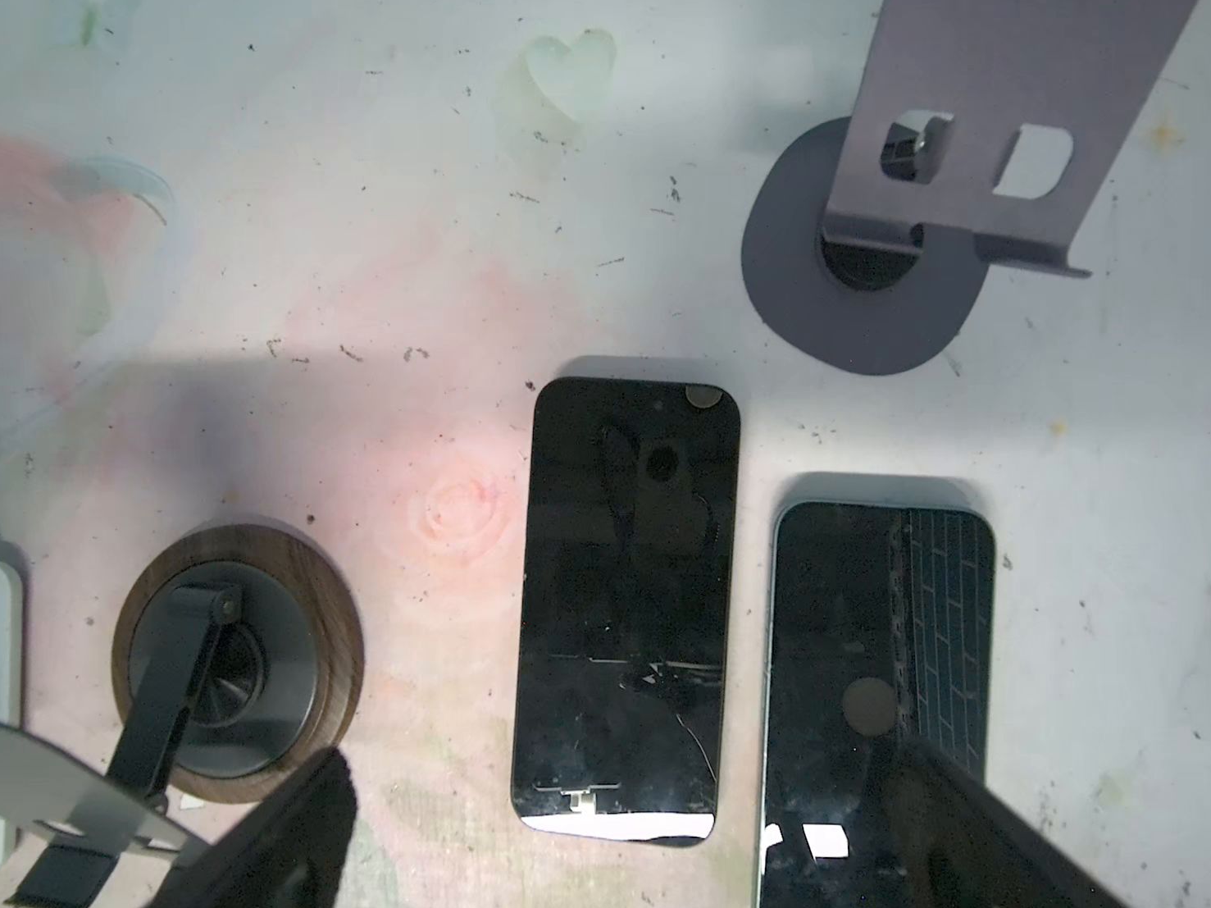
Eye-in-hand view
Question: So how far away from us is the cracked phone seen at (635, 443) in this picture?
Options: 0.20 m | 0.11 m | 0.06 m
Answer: 0.20 m

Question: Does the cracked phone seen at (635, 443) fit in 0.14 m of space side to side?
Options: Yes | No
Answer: Yes

